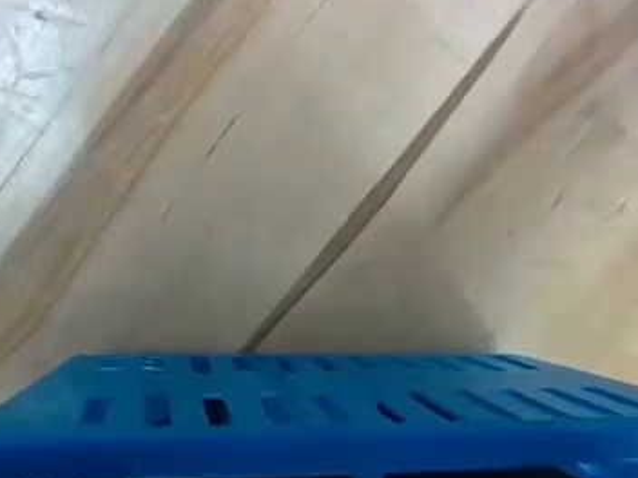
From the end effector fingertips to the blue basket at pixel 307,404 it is 3.7 cm.
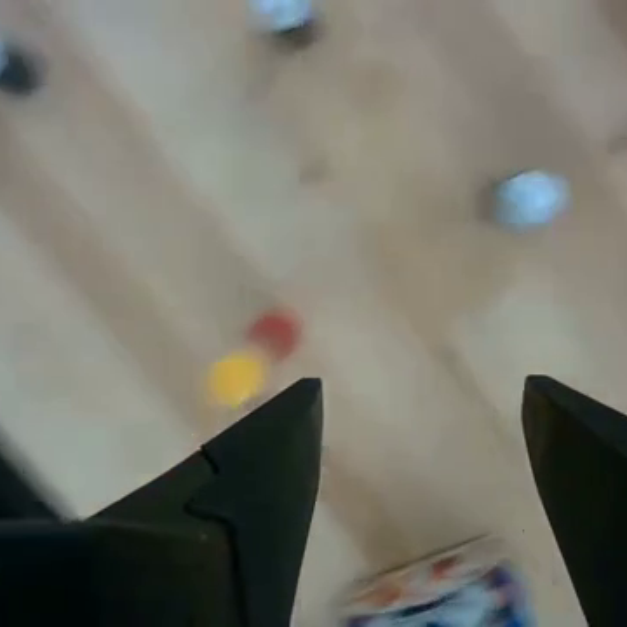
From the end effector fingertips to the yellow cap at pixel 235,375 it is 14.5 cm.
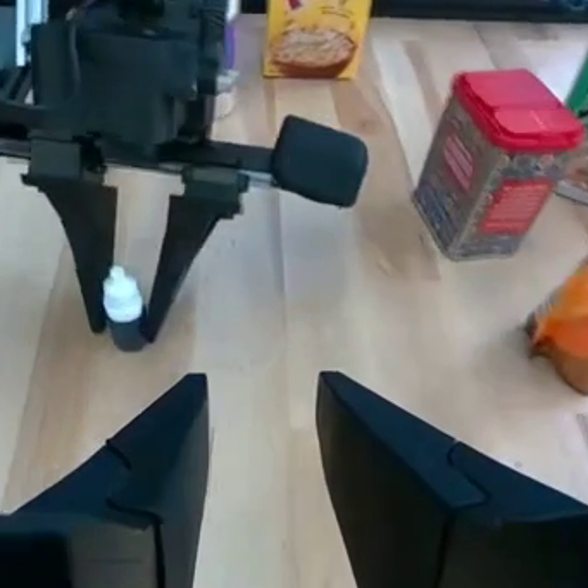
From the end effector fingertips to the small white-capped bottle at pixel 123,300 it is 15.0 cm.
